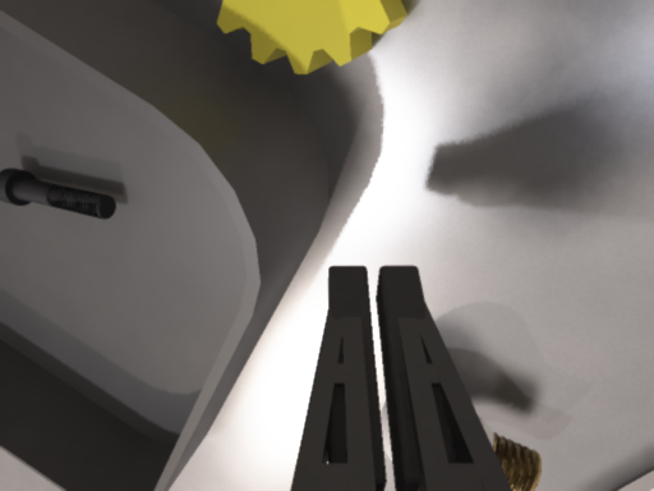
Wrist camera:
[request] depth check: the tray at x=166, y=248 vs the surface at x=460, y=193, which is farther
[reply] The tray at x=166, y=248.
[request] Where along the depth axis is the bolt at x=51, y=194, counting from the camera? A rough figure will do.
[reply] 150 mm.
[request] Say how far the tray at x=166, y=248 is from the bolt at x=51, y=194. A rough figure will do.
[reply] 40 mm.
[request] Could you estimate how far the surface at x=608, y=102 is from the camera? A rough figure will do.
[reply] 92 mm.
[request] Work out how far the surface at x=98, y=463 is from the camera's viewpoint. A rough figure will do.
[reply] 215 mm.
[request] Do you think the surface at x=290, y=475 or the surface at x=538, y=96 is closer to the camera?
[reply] The surface at x=538, y=96.
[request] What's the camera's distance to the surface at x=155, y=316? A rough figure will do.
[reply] 178 mm.
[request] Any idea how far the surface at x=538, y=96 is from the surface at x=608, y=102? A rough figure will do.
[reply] 13 mm.
